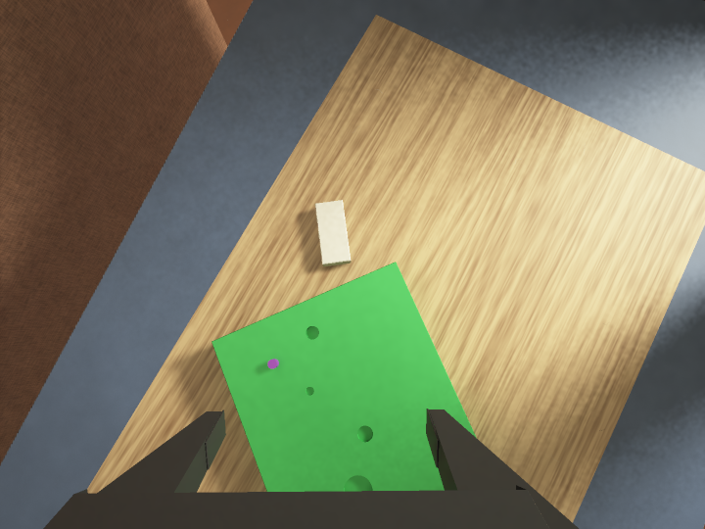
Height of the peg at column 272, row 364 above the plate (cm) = 0.8
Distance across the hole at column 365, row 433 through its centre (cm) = 1.2
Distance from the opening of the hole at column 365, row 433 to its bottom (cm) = 0.5
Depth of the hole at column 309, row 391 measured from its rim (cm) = 0.3
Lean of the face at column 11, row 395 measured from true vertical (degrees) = 0
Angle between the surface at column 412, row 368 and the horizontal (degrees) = 0
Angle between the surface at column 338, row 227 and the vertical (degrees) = 90
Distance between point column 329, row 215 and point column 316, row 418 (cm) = 16.2
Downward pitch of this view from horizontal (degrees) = 81
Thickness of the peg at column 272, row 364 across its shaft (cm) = 0.7
